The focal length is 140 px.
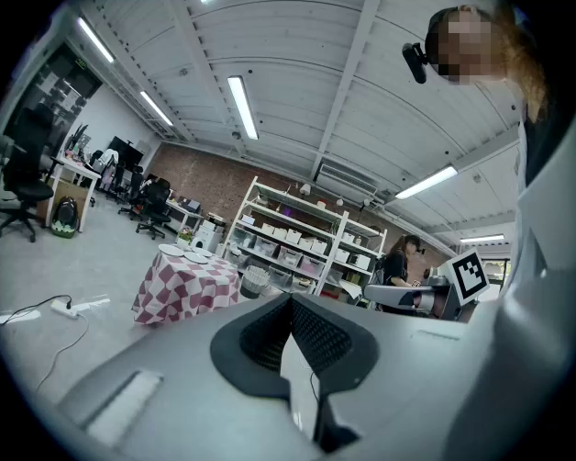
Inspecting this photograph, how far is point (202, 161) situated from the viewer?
3422mm

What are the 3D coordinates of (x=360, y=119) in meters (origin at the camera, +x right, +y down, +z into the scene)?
(0.990, -1.501, 1.447)

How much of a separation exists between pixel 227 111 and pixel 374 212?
4.009 meters

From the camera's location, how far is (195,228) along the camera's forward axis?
301.5 cm

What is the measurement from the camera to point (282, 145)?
8.940 feet

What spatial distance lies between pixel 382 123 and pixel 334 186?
1.706m

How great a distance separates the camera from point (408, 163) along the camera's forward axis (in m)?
1.706

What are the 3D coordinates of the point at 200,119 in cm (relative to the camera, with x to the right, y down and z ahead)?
(-217.2, -272.7, 252.8)

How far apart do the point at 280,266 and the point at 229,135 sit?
3.392m

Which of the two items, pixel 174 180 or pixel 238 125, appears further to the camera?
pixel 174 180

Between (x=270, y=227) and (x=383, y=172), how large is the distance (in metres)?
2.441

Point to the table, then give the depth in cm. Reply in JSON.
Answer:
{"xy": [183, 283], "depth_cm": 54.6}

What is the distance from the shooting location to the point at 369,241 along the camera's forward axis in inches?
123.67

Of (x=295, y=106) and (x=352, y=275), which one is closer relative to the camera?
(x=295, y=106)

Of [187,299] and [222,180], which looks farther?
[222,180]

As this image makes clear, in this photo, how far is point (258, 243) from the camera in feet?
8.363

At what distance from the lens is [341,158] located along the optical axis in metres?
2.368

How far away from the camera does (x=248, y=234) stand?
8.228 ft
